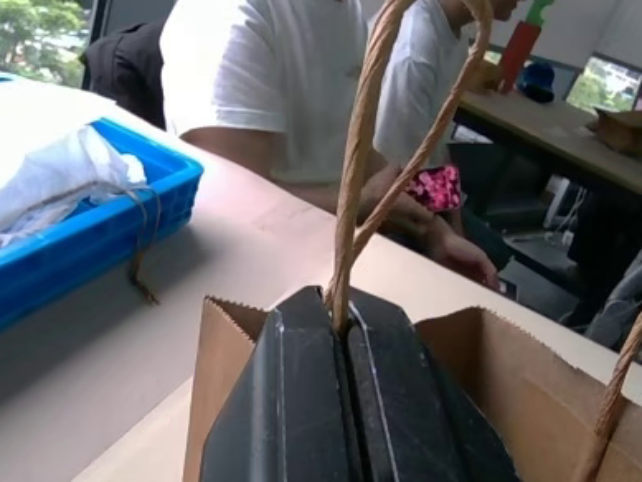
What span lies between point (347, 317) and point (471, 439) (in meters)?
0.023

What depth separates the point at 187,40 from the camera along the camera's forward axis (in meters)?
0.860

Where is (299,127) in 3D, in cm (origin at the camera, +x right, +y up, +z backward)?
(-3.1, 15.9, -93.2)

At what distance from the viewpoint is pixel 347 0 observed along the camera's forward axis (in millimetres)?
969

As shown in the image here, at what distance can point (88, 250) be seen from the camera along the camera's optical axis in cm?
42.4

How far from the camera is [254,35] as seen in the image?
840 mm

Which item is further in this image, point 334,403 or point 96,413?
point 96,413

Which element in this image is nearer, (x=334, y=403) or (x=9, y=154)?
(x=334, y=403)

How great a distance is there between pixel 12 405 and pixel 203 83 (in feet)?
1.899

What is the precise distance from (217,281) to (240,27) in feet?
1.461

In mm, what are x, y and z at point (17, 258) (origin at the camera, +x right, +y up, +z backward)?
(-167, -9, -347)

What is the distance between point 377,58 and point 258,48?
0.791 m

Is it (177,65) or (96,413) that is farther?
(177,65)

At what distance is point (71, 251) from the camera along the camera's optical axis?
40.6 cm

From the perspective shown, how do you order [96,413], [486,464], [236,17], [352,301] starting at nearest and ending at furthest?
[486,464] → [352,301] → [96,413] → [236,17]

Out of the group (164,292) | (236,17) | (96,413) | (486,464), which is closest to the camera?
(486,464)

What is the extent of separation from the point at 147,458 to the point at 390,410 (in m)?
0.300

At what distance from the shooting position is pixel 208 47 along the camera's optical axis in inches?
32.91

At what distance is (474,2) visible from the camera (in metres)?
0.096

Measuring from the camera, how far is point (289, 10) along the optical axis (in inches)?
34.75

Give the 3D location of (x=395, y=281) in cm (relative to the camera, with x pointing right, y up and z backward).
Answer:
(7.0, -4.0, -63.1)

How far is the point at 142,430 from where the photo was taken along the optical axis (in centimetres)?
34.7

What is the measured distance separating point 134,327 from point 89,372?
0.178 feet
